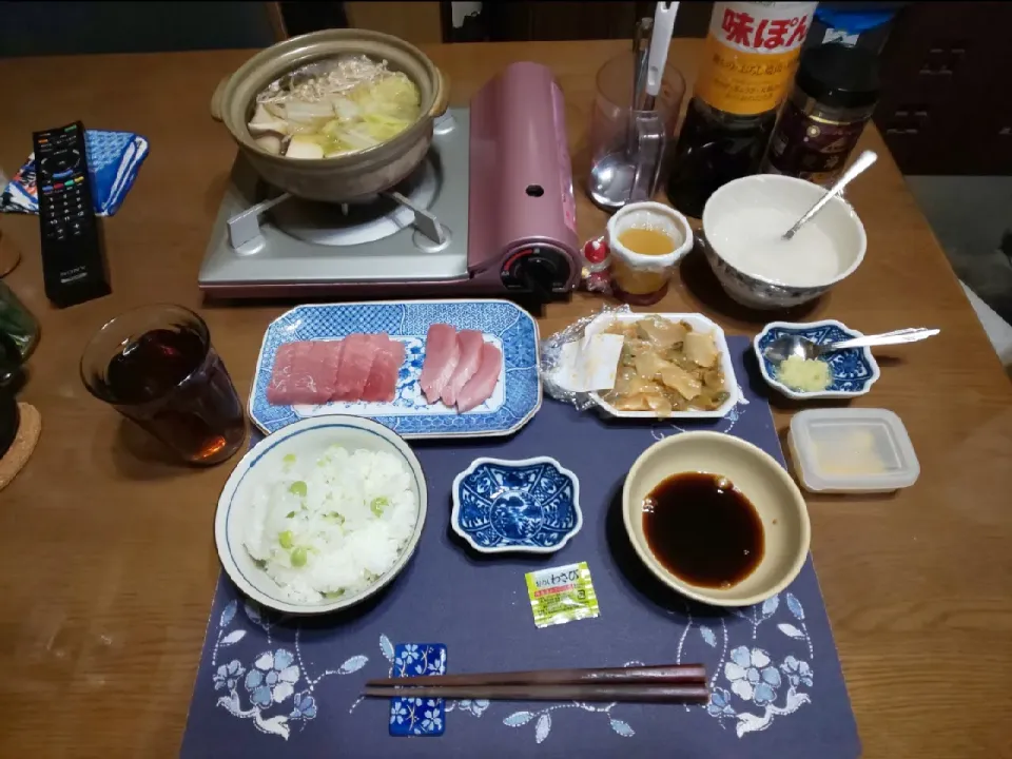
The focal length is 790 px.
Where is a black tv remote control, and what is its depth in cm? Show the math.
Position in the image: (67, 218)
Endpoints: (57, 130), (78, 303)
Size in the image = sqrt((78 - 57)**2 + (303 - 130)**2) = 174 px
Real size ~ 16.5 cm
Depth = focal length * real size / size in the image = 790 * 16.5 / 174 = 74.9 cm
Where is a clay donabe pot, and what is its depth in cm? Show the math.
Position in the image: (348, 166)
Endpoints: (211, 113), (445, 111)
Size in the image = sqrt((445 - 211)**2 + (113 - 111)**2) = 234 px
Real size ~ 20.0 cm
Depth = focal length * real size / size in the image = 790 * 20.0 / 234 = 67.5 cm
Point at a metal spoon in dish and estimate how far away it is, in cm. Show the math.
Position in the image: (817, 350)
Endpoints: (762, 352), (939, 331)
Size in the image = sqrt((939 - 762)**2 + (352 - 331)**2) = 178 px
Real size ~ 15.2 cm
Depth = focal length * real size / size in the image = 790 * 15.2 / 178 = 67.5 cm
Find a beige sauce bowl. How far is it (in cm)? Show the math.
Position in the image: (751, 483)
Endpoints: (643, 451), (801, 565)
Size in the image = sqrt((801 - 643)**2 + (565 - 451)**2) = 195 px
Real size ~ 14.5 cm
Depth = focal length * real size / size in the image = 790 * 14.5 / 195 = 58.7 cm
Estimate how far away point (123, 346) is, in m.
0.62
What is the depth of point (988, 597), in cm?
58.5
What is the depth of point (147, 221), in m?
0.79
